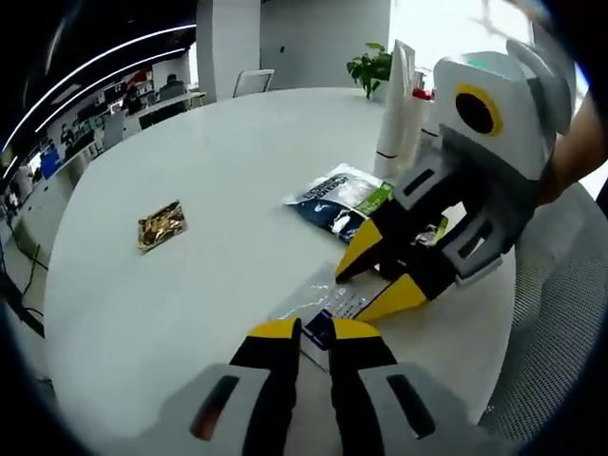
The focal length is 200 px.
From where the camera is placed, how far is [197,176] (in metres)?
0.259

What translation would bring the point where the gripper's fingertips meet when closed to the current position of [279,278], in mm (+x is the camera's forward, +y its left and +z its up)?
(26, 20, 11)

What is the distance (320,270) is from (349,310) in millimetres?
40

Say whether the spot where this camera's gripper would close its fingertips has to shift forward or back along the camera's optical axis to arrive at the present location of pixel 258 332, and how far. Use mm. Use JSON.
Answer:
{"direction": "back", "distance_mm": 37}

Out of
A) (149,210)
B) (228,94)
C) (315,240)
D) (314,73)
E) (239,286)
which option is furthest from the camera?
(314,73)

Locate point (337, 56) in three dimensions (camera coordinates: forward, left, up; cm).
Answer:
(196.9, -39.3, 230.9)

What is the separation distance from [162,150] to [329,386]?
521 millimetres

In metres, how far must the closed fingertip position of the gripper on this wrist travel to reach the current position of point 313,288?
0.023

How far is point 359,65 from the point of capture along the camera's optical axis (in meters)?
0.735

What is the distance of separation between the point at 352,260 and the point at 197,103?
2955 mm

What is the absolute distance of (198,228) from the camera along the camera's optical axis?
0.608ft

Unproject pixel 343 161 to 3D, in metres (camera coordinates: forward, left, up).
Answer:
(0.289, -0.052, 0.098)

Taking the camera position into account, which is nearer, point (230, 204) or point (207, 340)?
point (207, 340)

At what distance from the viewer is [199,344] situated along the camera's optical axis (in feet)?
0.353

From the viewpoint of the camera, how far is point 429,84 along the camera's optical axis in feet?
0.639

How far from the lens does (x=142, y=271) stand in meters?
0.143

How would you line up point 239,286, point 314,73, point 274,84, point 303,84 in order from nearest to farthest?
1. point 239,286
2. point 314,73
3. point 303,84
4. point 274,84

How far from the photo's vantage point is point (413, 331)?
0.119 m

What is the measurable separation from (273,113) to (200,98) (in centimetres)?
218.9

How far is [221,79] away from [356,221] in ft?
9.273

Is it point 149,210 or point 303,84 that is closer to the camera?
point 149,210

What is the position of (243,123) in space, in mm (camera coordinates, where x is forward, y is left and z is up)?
(447, 167, 267)

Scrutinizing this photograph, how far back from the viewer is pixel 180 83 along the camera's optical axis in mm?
2386

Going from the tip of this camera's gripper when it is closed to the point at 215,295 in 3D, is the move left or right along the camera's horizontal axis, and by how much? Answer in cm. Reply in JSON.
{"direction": "left", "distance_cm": 6.9}

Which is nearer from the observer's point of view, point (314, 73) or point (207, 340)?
point (207, 340)

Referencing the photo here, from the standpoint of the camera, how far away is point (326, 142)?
1.135 feet

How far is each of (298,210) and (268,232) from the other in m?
0.039
